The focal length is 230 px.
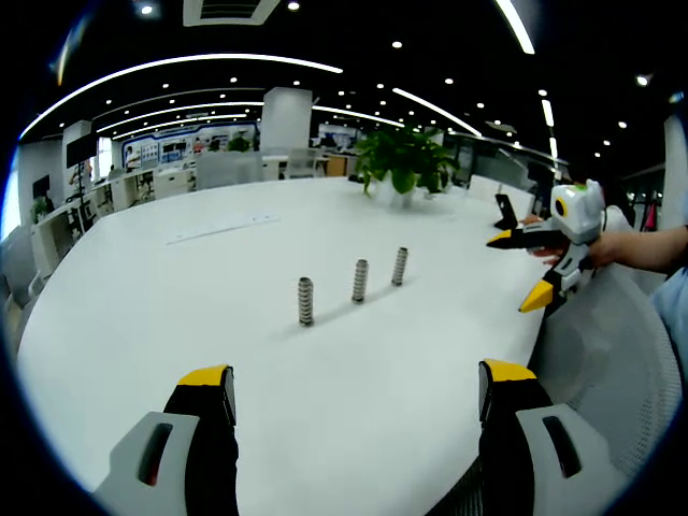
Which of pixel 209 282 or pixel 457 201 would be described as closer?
pixel 209 282

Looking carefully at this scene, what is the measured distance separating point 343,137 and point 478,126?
12.599 ft

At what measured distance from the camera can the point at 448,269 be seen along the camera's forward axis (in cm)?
40.3

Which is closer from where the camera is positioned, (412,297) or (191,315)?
(191,315)

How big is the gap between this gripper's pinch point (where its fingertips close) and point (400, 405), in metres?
0.10

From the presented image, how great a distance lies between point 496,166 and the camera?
15.944ft

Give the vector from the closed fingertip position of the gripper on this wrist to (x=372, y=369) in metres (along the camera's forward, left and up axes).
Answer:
(0.089, -0.015, -0.047)

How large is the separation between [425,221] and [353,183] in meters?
0.60

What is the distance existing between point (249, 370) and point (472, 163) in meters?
6.78

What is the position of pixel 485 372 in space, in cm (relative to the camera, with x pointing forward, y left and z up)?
(8.8, -6.4, -5.4)

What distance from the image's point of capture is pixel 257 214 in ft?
1.88

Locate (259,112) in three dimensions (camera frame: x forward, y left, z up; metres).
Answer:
(4.940, 2.588, 4.113)

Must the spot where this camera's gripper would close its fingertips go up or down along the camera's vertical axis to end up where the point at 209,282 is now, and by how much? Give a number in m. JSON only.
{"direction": "up", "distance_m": 0.027}

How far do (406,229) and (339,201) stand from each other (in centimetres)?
28.6

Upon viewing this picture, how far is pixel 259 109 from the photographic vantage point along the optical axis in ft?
16.04

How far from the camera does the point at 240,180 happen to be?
1.25 metres

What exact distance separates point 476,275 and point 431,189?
439 millimetres

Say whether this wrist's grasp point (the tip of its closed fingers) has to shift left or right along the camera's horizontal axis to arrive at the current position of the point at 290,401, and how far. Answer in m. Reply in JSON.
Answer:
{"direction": "left", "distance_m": 0.057}

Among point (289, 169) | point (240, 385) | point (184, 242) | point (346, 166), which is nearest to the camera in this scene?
point (240, 385)

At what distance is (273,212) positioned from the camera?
603 mm

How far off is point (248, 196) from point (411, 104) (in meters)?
6.32

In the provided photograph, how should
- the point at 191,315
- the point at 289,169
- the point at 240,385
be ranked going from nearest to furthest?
the point at 240,385 < the point at 191,315 < the point at 289,169

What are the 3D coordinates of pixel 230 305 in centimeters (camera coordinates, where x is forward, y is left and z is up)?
(25.8, 15.7, -5.7)

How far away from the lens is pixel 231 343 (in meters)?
0.21

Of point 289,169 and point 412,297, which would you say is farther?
point 289,169

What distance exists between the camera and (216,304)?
0.26 meters

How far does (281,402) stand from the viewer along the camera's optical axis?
16.0 centimetres
